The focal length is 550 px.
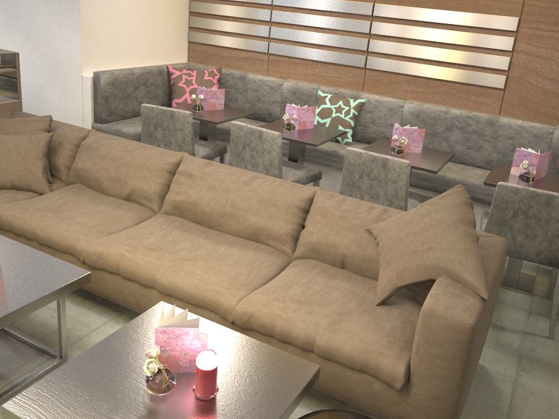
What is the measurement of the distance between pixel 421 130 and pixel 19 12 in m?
3.23

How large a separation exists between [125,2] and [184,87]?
812mm

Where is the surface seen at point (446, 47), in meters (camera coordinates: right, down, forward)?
(1.25, -1.21, 4.00)

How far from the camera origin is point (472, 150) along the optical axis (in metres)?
3.96

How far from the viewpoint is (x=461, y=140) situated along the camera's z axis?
3.98 m

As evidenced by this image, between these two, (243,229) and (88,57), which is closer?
(243,229)

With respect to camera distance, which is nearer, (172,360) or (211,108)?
(172,360)

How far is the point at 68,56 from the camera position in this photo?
4.11m

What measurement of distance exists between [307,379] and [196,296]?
0.69m

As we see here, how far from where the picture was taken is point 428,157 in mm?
3380

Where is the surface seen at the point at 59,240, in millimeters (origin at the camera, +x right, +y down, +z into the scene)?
(-1025, 142, 2577)

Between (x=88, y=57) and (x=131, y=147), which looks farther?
(x=88, y=57)

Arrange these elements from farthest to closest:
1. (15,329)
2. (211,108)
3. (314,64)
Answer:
(314,64)
(211,108)
(15,329)

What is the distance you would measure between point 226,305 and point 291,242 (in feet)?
1.65

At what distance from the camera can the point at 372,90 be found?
4.37 m

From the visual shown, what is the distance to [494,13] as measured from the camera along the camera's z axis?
3.78m

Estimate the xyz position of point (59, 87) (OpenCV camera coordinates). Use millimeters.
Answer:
(-1724, -955, 4254)

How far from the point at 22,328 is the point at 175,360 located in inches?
46.6

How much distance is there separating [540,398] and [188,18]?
164 inches

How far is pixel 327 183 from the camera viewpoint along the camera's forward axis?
4.30 metres

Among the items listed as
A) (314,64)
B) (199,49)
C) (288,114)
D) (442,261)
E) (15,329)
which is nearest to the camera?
(442,261)

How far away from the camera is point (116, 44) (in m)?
4.32

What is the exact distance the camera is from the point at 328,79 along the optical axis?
4523 mm
